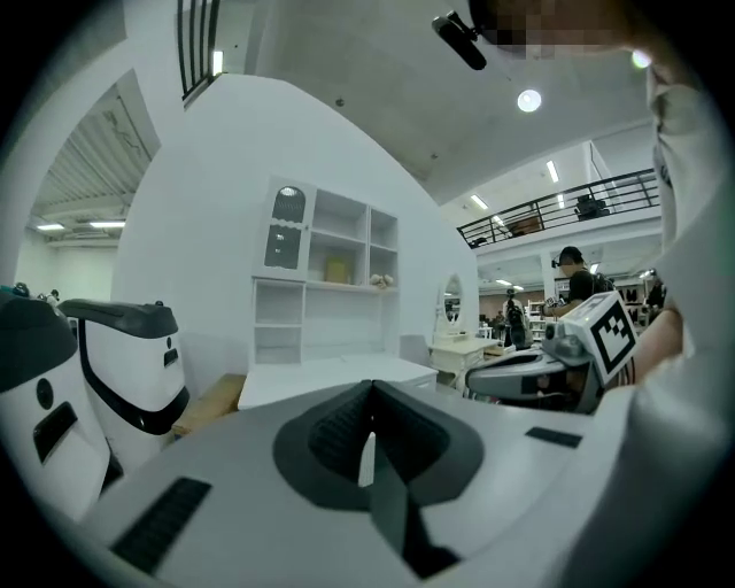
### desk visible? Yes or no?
Yes

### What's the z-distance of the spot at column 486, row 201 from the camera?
~4.38 metres

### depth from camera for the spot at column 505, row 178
~3.34 metres

